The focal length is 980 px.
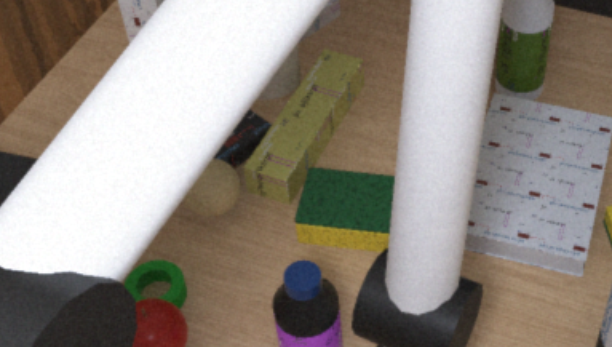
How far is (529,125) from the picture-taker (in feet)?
3.304

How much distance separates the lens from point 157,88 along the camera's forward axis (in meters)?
0.385

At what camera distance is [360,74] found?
42.41 inches

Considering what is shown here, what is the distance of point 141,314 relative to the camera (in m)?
0.857

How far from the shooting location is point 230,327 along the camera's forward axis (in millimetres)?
908

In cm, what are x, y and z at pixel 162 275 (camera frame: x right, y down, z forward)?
(-13.1, 9.4, 94.0)

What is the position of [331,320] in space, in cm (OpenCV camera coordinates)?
(2.2, 12.0, 81.0)

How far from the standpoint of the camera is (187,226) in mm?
988

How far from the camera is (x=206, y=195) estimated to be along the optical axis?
95.4cm

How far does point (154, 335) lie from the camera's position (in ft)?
2.781

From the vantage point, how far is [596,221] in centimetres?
95.1
